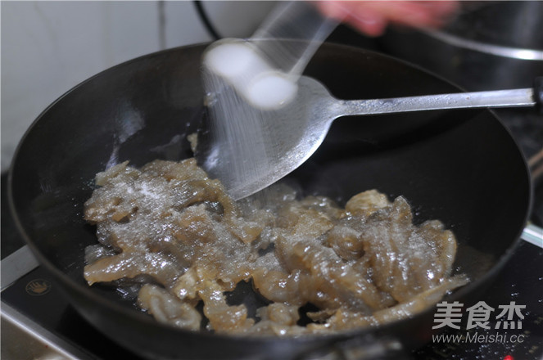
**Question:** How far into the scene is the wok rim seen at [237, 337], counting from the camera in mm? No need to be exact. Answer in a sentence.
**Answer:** As far as I can tell, the wok rim seen at [237, 337] is 491 millimetres from the camera.

